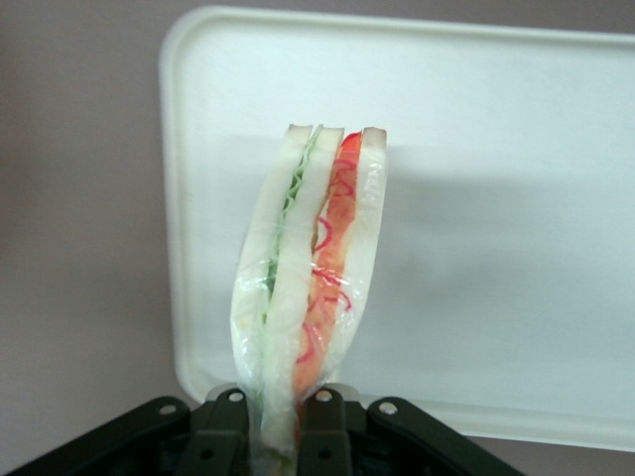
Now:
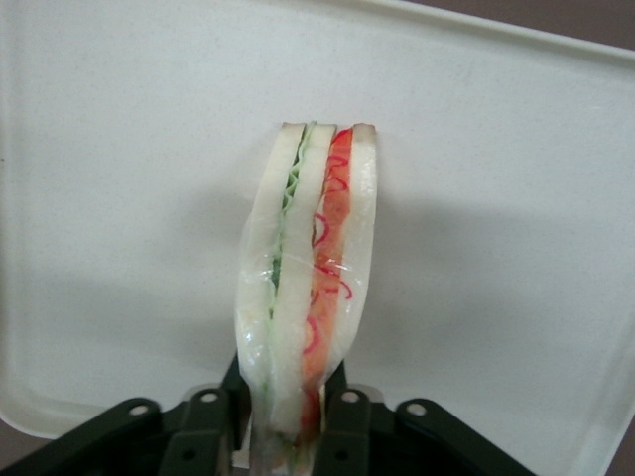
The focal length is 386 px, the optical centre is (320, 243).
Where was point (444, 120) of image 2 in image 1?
[557, 123]
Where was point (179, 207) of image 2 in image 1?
hidden
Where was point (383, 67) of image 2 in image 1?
[502, 85]
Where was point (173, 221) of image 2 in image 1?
hidden
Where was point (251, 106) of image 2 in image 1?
[390, 130]
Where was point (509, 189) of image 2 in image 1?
[618, 175]
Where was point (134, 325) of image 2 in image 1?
hidden
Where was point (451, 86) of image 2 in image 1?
[563, 93]
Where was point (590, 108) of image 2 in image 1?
out of view
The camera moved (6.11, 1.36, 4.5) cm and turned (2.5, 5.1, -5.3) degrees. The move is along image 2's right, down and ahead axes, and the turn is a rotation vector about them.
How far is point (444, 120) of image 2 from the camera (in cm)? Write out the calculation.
In image 1: (557, 123)
Lens distortion: small
Without the rotation = (557, 123) rotated by (-2.5, -5.1, 5.3) degrees = (518, 166)
Shift in x = 518 - 444 = 74 px
Pixels from centre = 518 - 320 = 198 px
Depth = (focal length × move right - pixels from centre × move ahead) / shift = (386 × 6.11 - 198 × 4.5) / 74 = (2358.46 - 891) / 74 = 1467.46 / 74 = 19.8 cm
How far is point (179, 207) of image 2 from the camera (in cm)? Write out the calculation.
In image 1: hidden, so can't triangulate
Estimated depth ≈ 20.3 cm
